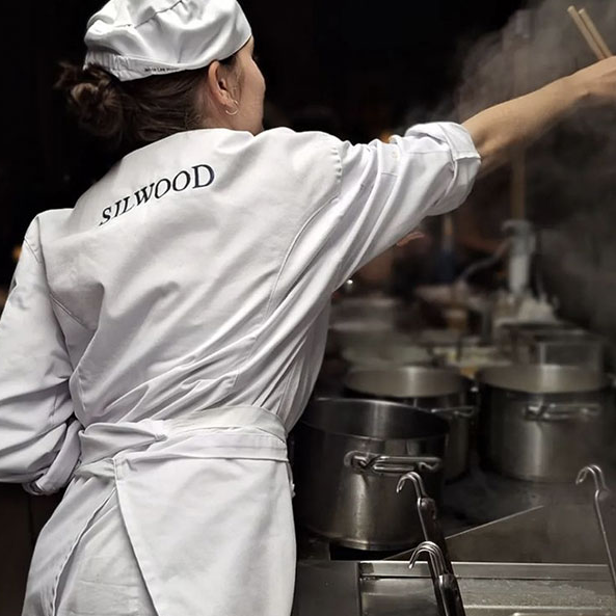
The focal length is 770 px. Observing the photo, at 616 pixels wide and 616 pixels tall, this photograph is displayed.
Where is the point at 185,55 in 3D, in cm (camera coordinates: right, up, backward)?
(-15, 32, -97)

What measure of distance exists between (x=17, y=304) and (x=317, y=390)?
4.10 feet

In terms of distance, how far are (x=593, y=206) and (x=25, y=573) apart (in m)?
2.24

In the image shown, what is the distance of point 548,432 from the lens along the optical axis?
1.55 metres

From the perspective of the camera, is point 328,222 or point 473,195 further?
point 473,195

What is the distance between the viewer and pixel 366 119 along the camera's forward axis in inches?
146

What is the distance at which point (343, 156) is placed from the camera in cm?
96

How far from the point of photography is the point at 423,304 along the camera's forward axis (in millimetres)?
3537

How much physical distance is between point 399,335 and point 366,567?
1.73 meters

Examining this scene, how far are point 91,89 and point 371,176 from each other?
383 millimetres

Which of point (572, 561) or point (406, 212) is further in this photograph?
point (572, 561)

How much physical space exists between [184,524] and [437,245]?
3.16 meters

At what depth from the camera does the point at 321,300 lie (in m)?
1.00

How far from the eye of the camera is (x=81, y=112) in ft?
3.35

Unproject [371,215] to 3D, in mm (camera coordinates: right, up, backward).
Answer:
(79, 116, -973)

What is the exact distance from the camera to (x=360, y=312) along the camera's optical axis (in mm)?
3236

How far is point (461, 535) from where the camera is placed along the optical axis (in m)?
1.27

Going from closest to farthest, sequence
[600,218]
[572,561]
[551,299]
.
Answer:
[572,561] < [600,218] < [551,299]

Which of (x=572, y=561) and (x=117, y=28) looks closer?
(x=117, y=28)

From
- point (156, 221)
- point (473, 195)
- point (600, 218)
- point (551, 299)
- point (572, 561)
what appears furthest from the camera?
point (473, 195)

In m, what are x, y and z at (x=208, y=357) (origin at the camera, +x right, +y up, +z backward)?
(-0.12, -0.06, -0.93)

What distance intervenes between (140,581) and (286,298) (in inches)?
14.8

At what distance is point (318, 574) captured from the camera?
1.12m
